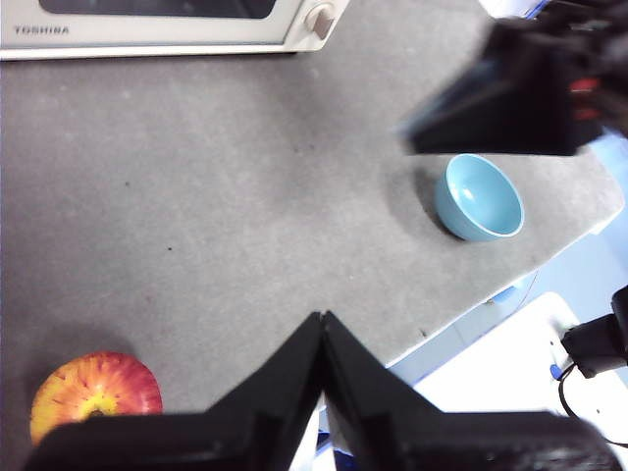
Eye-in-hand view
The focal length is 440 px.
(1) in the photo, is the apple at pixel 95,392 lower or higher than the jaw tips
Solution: The apple at pixel 95,392 is lower in the photo.
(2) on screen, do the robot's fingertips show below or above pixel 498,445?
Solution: The robot's fingertips appear above pixel 498,445 in the photo.
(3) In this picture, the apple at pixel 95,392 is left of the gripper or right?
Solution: Easy: left.
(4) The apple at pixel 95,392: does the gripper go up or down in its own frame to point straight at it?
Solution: Move down.
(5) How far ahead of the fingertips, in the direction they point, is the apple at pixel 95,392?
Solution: I'd say 4.2 in.
